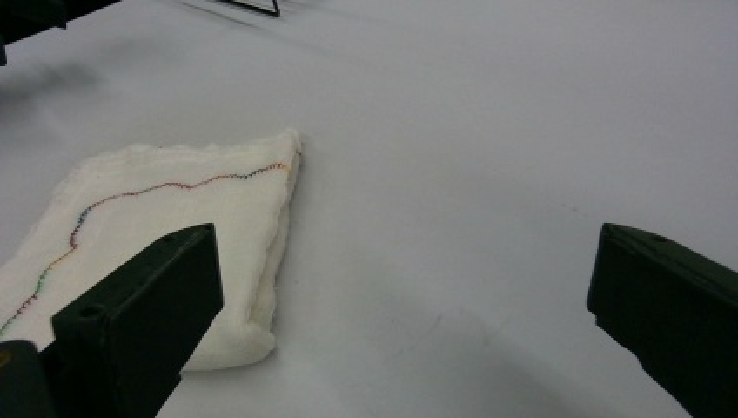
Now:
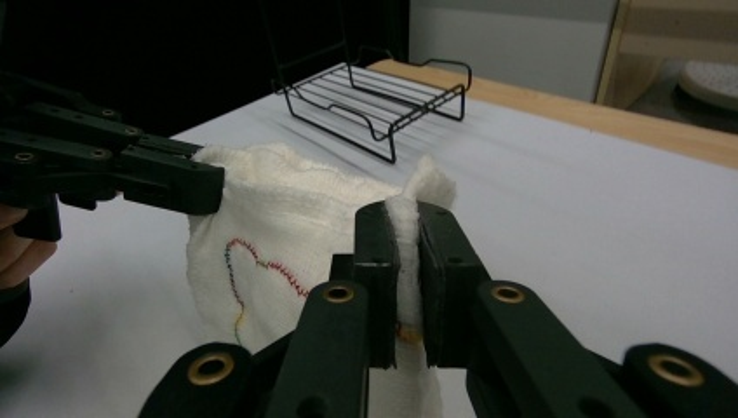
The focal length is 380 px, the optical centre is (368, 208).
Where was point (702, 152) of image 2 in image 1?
out of view
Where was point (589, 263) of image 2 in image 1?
[430, 60]
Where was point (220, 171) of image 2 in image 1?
moved
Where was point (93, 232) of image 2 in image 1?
out of view
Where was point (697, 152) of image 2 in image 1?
out of view
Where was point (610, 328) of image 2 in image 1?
[431, 97]
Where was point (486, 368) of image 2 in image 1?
on the gripper
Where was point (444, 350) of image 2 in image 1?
on the gripper
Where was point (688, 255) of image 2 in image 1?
[516, 43]
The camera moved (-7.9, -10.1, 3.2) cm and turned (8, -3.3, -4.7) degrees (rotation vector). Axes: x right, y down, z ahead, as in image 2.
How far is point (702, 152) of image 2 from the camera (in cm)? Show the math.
Same point in image 1: out of view, so can't triangulate
Depth ≈ 34.7 cm
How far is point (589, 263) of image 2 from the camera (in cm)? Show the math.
Same point in image 1: (430, 60)
Lens distortion: small
With the camera's turn undone = (430, 60) rotated by (-8, 3.3, 4.7) degrees = (459, 123)
Parallax in y = 123 - 263 = -140 px
Pixels from centre = 123 - 208 = -85 px
Depth = (focal length * move down - pixels from centre * move ahead) / parallax = (380 * (-10.1) - (-85) * 3.2) / (-140) = (-3838 - (-272)) / (-140) = -3566 / (-140) = 25.5 cm
